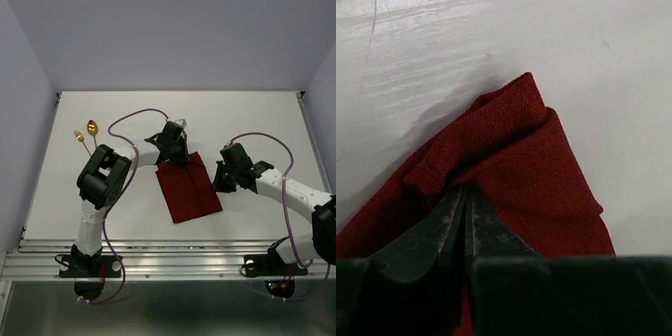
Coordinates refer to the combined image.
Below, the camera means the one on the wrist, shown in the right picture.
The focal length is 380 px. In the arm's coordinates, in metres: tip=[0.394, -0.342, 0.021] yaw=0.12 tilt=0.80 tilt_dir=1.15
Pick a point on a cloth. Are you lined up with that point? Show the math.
Cloth: pixel (527, 156)
Spot straight below the gripper: (457, 186)
Error right in the image ≈ 0.027 m
Error up in the image ≈ 0.012 m
Image right, in the arm's axes = (cos(yaw), sin(yaw)) = (cos(0.12), sin(0.12)) = (0.993, 0.120)
Image up, in the arm's axes = (-sin(yaw), cos(yaw)) = (-0.120, 0.993)
Move = error right × image right + error up × image up = 0.027 × (0.993, 0.120) + 0.012 × (-0.120, 0.993) = (0.025, 0.015) m
Goal = tip + move = (0.394, -0.342) + (0.025, 0.015) = (0.419, -0.327) m
Length of the move = √(0.025² + 0.015²) = 0.029 m
Lined up (within 0.02 m)? 0.029 ≥ 0.02, so no
